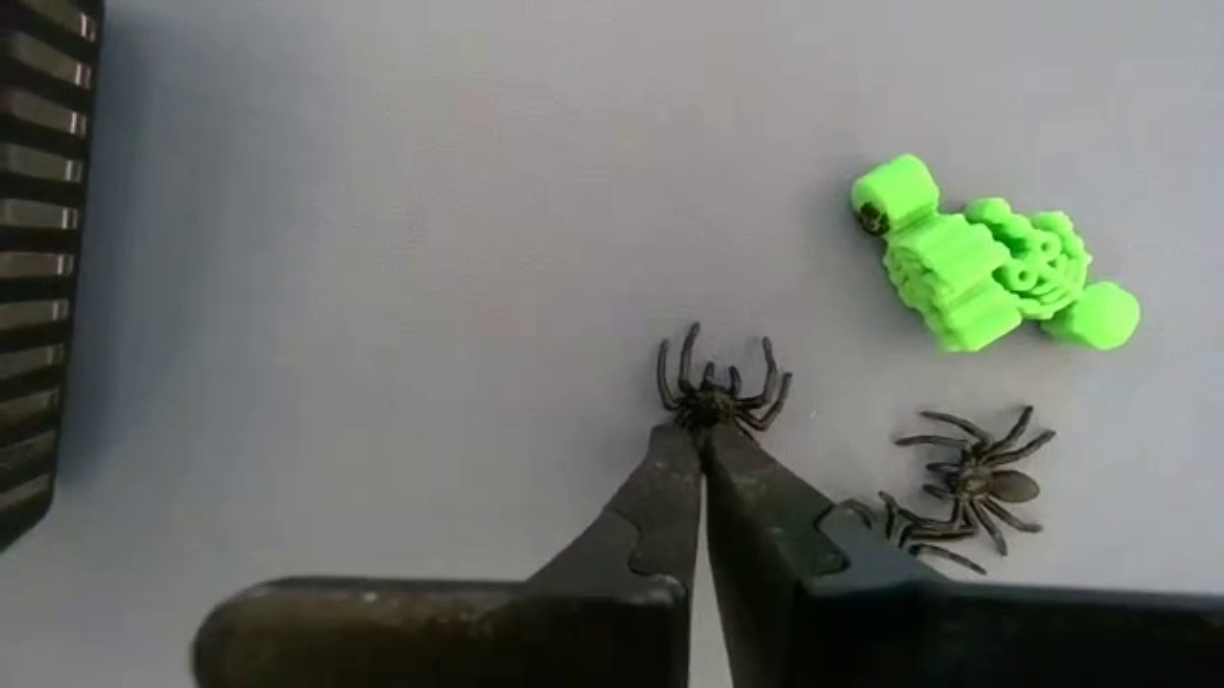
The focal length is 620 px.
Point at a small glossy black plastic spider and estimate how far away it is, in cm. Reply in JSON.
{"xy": [915, 534], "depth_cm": 11.4}
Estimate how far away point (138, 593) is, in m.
0.104
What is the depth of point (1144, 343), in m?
0.117
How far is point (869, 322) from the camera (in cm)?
11.1
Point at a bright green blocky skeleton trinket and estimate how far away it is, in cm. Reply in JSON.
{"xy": [987, 266], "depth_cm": 9.9}
